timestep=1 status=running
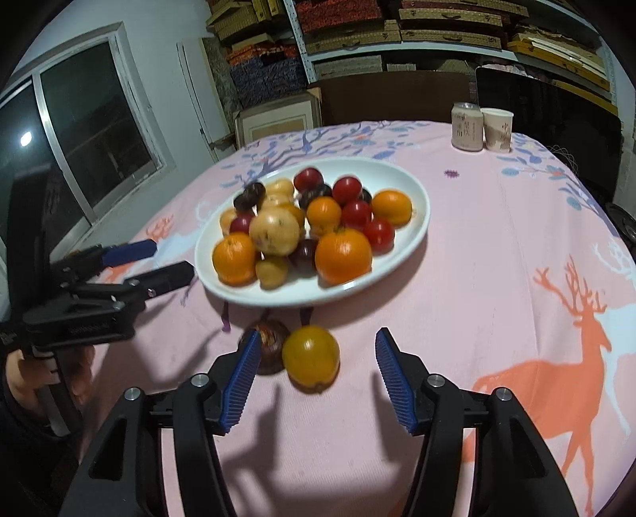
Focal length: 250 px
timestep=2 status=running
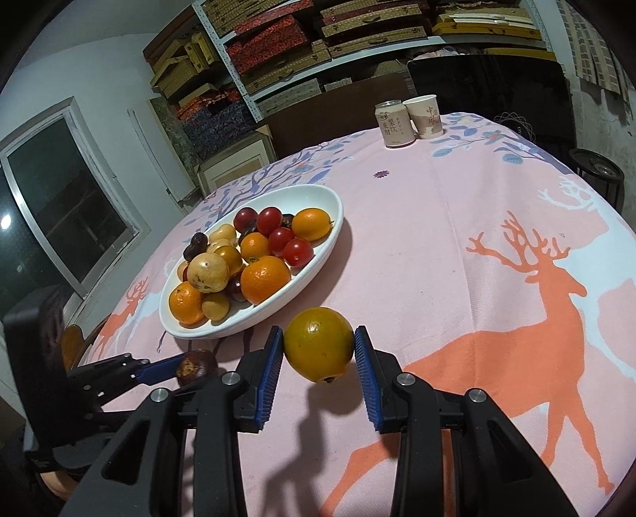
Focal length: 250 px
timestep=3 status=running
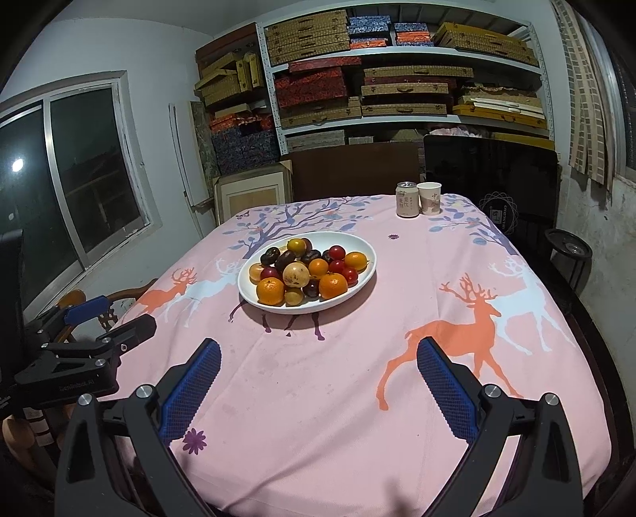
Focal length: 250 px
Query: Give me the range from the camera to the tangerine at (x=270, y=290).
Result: approx. 378 millimetres
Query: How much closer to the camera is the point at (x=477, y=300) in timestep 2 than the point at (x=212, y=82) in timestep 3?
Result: 1172 millimetres
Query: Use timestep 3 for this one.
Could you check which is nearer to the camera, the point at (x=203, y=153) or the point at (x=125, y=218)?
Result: the point at (x=125, y=218)
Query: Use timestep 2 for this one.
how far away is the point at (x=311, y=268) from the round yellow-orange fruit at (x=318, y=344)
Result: approx. 88 millimetres
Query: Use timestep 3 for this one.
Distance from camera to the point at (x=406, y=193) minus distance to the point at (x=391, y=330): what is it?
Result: approx. 288 millimetres
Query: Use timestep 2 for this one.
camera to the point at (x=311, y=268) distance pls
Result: approx. 189 millimetres
